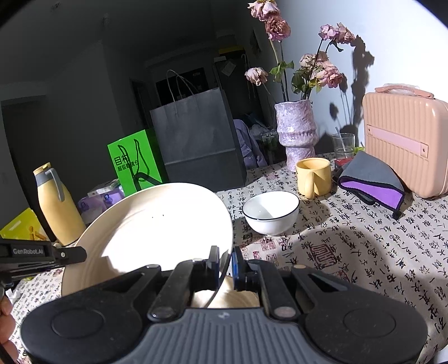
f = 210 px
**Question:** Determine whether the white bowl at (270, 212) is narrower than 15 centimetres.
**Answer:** Yes

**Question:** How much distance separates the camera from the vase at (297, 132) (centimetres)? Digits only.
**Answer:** 61.1

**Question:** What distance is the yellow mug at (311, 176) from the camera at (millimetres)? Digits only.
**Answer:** 464

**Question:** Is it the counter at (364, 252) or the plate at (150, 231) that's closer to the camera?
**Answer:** plate

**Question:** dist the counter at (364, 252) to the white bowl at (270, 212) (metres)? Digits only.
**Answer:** 0.228

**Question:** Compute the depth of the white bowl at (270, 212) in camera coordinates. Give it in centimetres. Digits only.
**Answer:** 46.2

